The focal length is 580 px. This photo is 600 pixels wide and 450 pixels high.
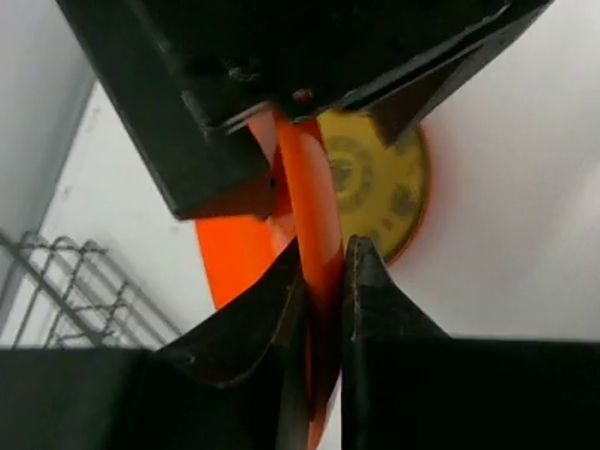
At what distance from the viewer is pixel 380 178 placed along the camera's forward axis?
390 millimetres

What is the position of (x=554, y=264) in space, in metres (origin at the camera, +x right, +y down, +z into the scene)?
(0.153, 0.024, 0.339)

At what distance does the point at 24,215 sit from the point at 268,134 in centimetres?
57.8

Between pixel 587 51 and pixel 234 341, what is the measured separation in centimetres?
31.8

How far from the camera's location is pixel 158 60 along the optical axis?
0.370 feet

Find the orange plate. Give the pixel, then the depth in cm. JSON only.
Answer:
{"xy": [302, 185], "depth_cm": 11.9}

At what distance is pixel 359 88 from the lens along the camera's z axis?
9.9 cm

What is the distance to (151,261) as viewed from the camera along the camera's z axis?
529 mm

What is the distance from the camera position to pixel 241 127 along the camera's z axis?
0.367ft

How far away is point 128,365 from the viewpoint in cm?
4.2

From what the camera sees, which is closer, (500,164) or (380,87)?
(380,87)

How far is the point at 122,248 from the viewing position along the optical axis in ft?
1.798

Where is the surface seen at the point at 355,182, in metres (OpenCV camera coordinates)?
(0.038, -0.030, 0.401)

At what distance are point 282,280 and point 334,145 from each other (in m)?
0.305

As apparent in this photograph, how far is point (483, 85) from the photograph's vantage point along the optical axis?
1.166 ft

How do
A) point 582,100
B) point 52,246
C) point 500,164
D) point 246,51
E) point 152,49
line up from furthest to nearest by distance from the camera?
point 52,246
point 500,164
point 582,100
point 152,49
point 246,51

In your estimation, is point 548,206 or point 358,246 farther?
point 548,206
